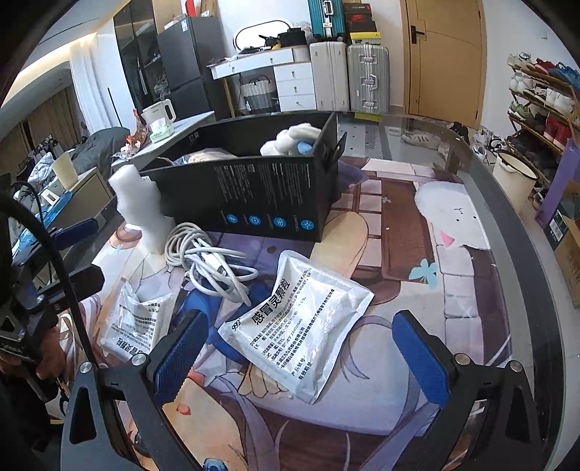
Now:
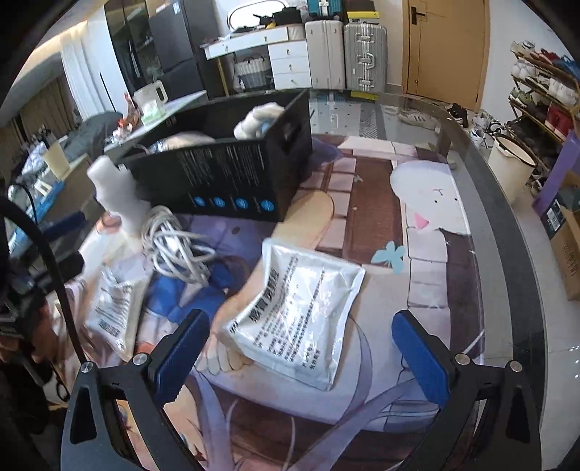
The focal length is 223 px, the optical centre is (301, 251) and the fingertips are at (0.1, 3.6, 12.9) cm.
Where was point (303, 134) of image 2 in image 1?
[334, 155]
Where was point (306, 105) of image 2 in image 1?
[334, 127]
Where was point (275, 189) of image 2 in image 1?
[318, 208]
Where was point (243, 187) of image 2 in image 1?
[284, 205]
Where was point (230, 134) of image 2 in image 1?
[257, 153]
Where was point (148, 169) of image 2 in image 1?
[176, 182]
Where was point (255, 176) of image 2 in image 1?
[298, 194]
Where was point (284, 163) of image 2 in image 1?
[325, 182]
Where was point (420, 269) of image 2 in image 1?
[452, 283]
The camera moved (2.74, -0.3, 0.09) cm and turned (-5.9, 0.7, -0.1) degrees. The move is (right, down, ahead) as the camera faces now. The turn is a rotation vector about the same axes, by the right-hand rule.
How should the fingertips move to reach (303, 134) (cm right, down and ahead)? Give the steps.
Same point in image 1: (334, 155)
Lens distortion: too large to triangulate
Depth ≈ 18.5 cm
Right of the camera ≈ 0.2 cm
Down from the camera ≈ -10.7 cm
From the fingertips = (right, down, depth) − fingertips = (0.2, -10.7, 18.5) − (0.1, 3.6, 12.9) = (0.1, -14.3, 5.6) cm
Between the fingers? no
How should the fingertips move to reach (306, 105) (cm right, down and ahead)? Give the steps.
Same point in image 1: (334, 127)
Lens distortion: too large to triangulate
Depth ≈ 18.1 cm
Right of the camera ≈ 0.5 cm
Down from the camera ≈ -13.9 cm
From the fingertips = (right, down, depth) − fingertips = (0.5, -13.9, 18.1) − (0.1, 3.6, 12.9) = (0.4, -17.5, 5.2) cm
Between the fingers? no
